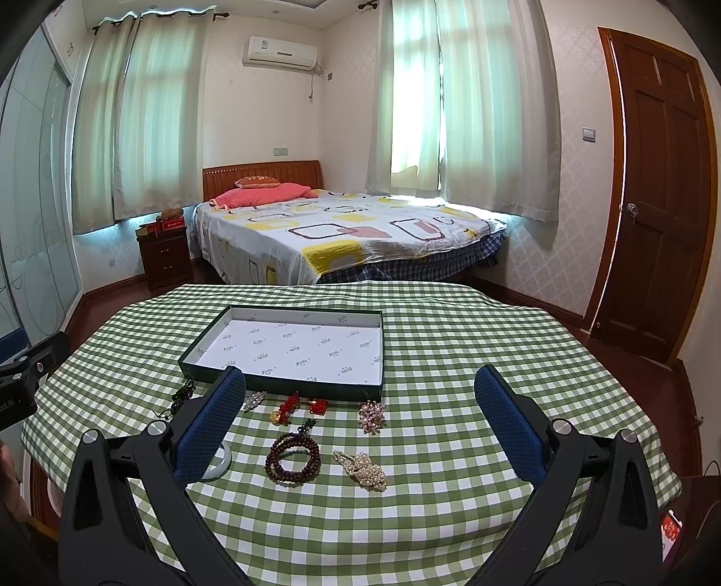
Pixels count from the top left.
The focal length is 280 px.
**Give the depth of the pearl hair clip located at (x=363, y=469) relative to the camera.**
0.252 metres

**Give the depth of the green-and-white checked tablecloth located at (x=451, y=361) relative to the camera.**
0.451 metres

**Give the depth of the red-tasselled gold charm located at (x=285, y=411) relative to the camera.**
0.335 metres

